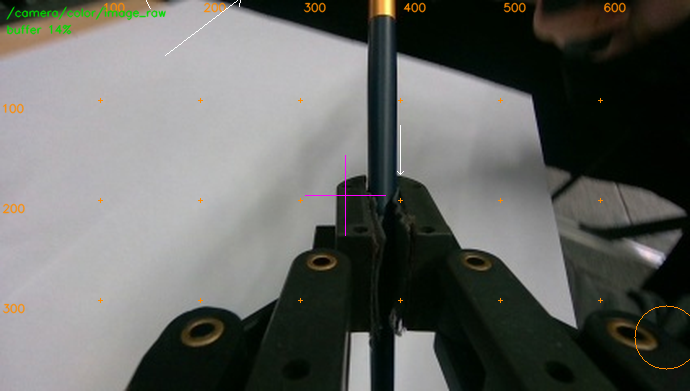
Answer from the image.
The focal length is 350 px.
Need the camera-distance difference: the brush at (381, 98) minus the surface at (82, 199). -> -13.5 cm
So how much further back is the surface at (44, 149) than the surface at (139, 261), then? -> 5.0 cm
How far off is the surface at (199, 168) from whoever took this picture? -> 25.7 cm
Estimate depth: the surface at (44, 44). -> 38.3 cm
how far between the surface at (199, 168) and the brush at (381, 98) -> 20.8 cm
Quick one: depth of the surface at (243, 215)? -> 23.1 cm
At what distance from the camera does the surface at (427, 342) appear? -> 19.1 cm
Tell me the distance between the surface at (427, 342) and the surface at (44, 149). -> 28.3 cm
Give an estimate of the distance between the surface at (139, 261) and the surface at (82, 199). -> 6.5 cm
